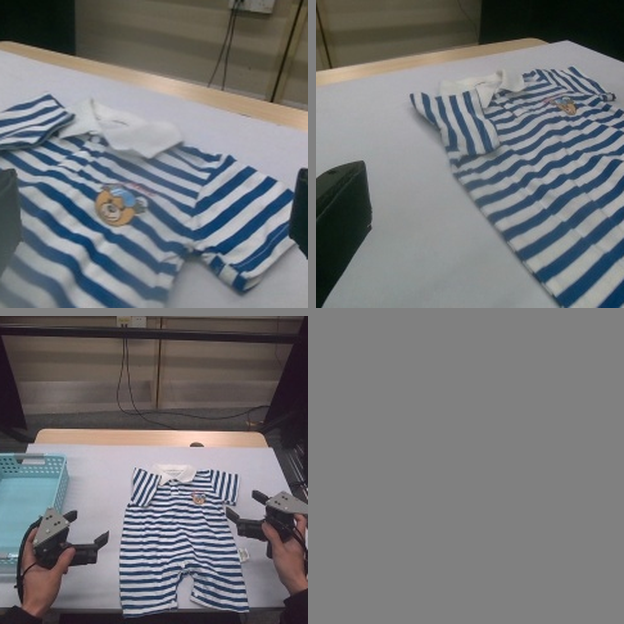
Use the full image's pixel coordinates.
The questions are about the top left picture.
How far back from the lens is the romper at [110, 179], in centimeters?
27.0

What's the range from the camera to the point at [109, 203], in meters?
0.240

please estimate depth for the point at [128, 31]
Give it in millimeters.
1576

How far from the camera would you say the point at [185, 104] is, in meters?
0.405

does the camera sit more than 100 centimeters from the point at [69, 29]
yes

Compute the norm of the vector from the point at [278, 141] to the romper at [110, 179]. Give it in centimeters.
18.4

